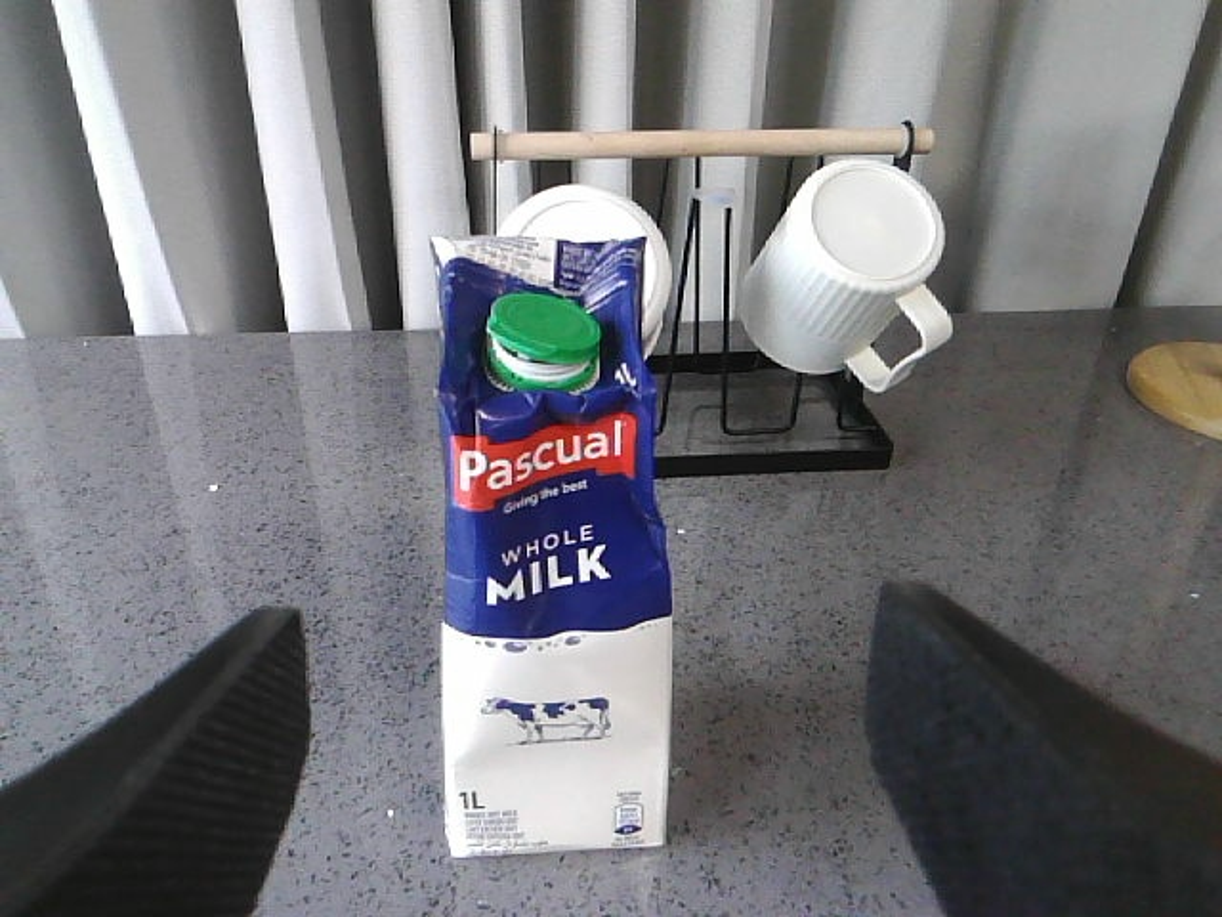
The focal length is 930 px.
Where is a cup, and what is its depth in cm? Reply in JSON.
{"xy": [846, 262], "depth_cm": 44.4}
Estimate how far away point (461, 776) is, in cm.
29.9
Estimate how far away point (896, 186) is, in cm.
46.1
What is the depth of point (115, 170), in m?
0.605
